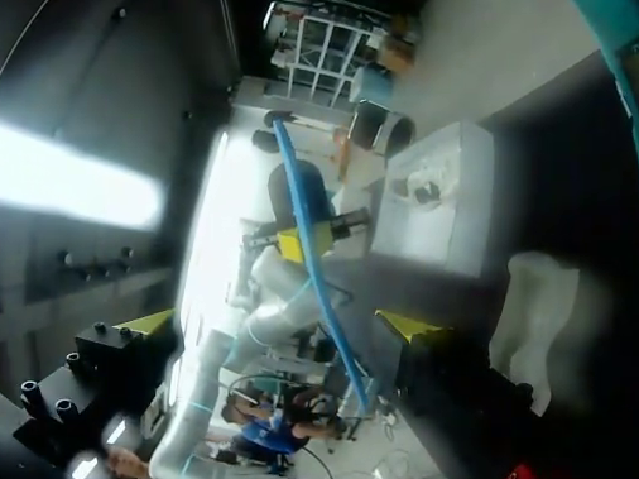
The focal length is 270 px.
Which is nearer to us in this shot, the surface at [457, 162] or the surface at [254, 181]?

the surface at [457, 162]

The surface at [438, 57] — depth?

1.94 meters

How far does the surface at [334, 153] lie from the point of view of this shot?

4.66 meters

What's the camera's distance to the surface at [310, 110]?

4.56 meters

